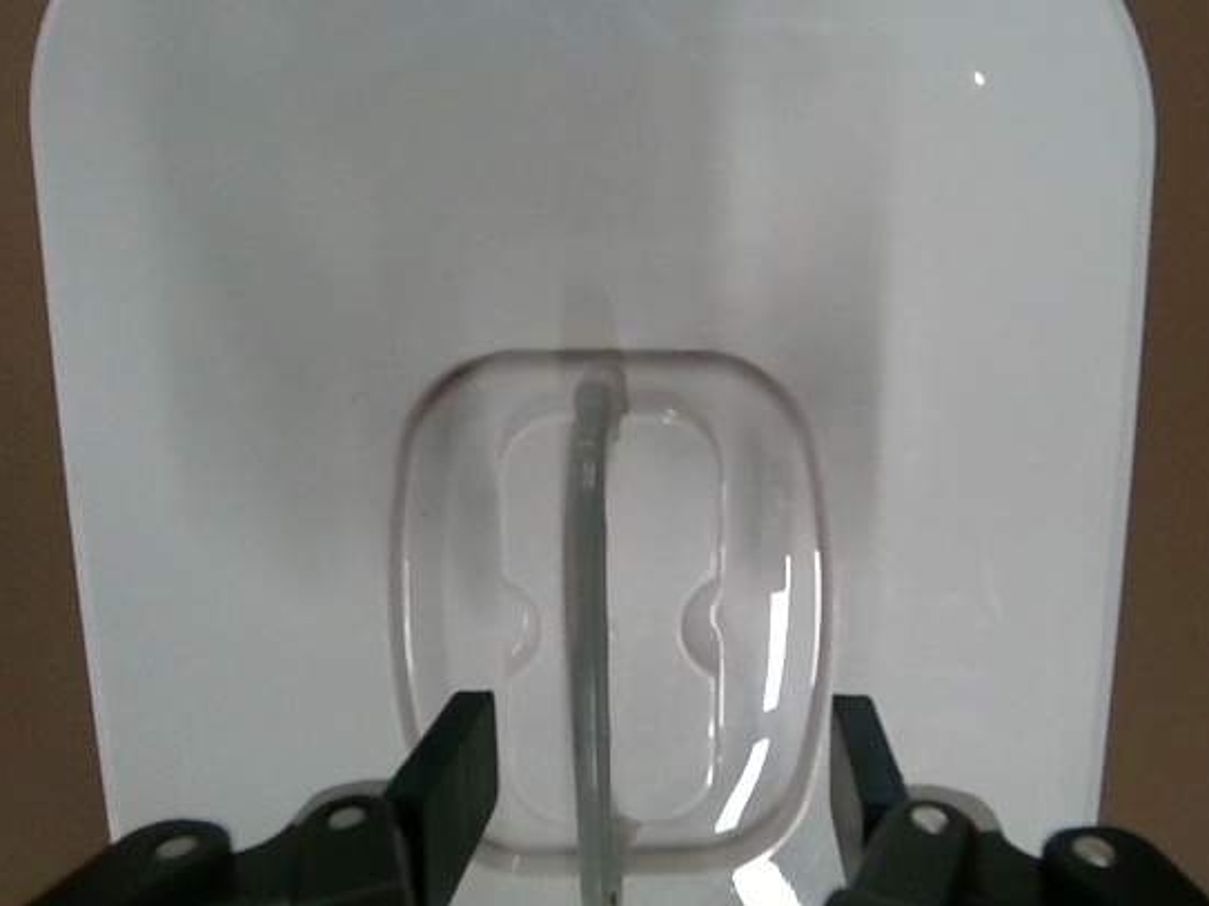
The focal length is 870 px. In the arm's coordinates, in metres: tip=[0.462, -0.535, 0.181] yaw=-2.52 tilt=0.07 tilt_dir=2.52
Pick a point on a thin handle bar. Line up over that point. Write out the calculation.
Thin handle bar: pixel (586, 653)
Where the gripper would land: (666, 689)
Gap right in the picture ≈ -0.018 m
Gap up in the picture ≈ 0.009 m
Picture right, in the arm's axes = (cos(yaw), sin(yaw)) = (cos(-2.52), sin(-2.52)) = (-0.813, -0.582)
Picture up, in the arm's axes = (-sin(yaw), cos(yaw)) = (0.582, -0.813)
Move = gap right × picture right + gap up × picture up = -0.018 × (-0.813, -0.582) + 0.009 × (0.582, -0.813) = (0.020, 0.003) m
Goal = tip + move = (0.462, -0.535) + (0.020, 0.003) = (0.482, -0.532) m
Length of the move = √(0.020² + 0.003²) = 0.02022 m
Lined up before the move (within 0.02 m)? 0.02022 ≥ 0.02, so no
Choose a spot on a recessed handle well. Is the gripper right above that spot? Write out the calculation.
Recessed handle well: pixel (764, 564)
Where the gripper would land: (666, 689)
Gap right in the picture ≈ 0.022 m
Gap up in the picture ≈ 0.029 m
Picture right, in the arm's axes = (cos(yaw), sin(yaw)) = (cos(-2.52), sin(-2.52)) = (-0.813, -0.582)
Picture up, in the arm's axes = (-sin(yaw), cos(yaw)) = (0.582, -0.813)
Move = gap right × picture right + gap up × picture up = 0.022 × (-0.813, -0.582) + 0.029 × (0.582, -0.813) = (-0.001, -0.036) m
Goal = tip + move = (0.462, -0.535) + (-0.001, -0.036) = (0.461, -0.571) m
Length of the move = √((-0.001)² + (-0.036)²) = 0.036 m
Lined up (within 0.02 m)? 0.036 ≥ 0.02, so no
